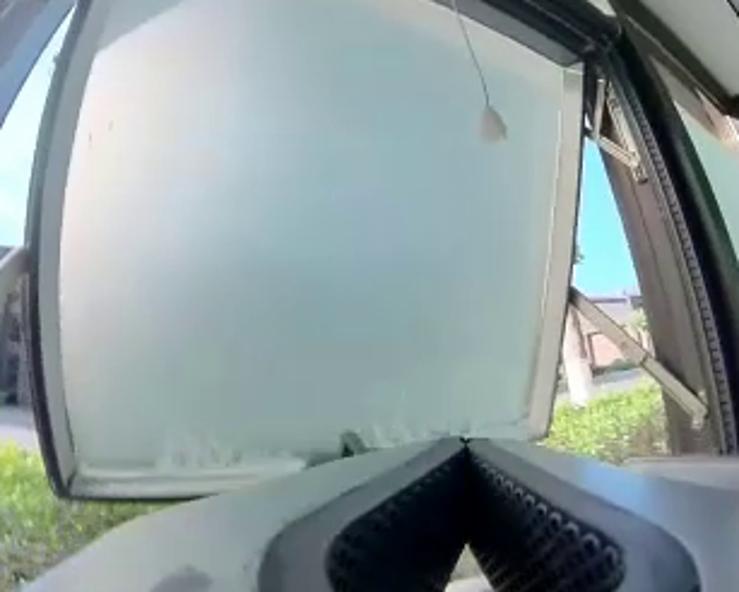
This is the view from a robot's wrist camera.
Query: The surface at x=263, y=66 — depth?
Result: About 43.6 cm
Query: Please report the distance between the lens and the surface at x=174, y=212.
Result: About 43.3 cm
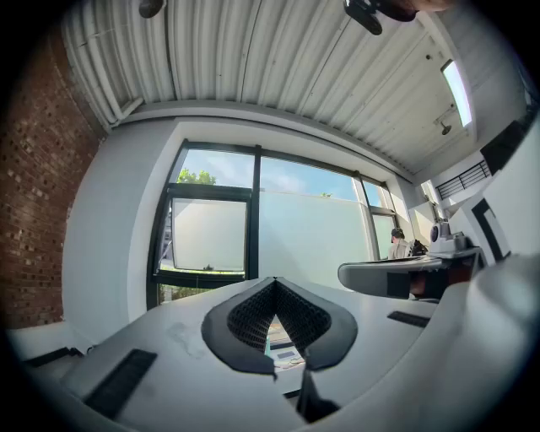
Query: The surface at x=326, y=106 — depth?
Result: About 123.5 cm
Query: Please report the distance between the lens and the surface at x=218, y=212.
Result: About 129.4 cm
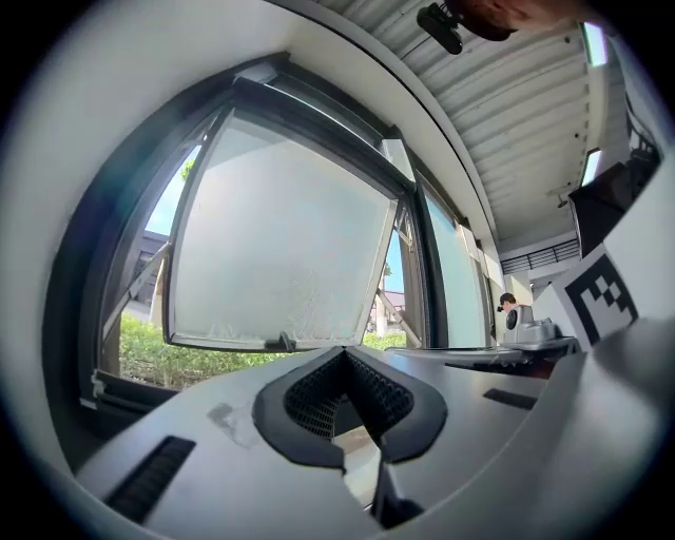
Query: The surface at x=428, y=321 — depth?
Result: About 51.7 cm
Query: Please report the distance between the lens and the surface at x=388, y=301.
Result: About 70.1 cm
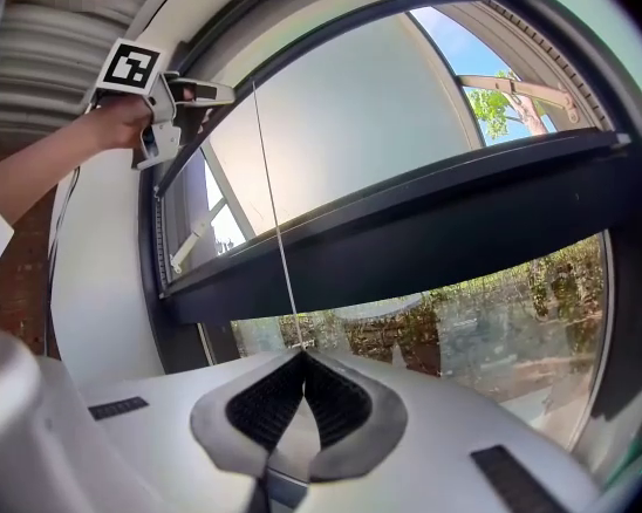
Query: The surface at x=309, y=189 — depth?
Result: About 52.8 cm
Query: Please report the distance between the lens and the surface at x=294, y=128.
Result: About 46.3 cm
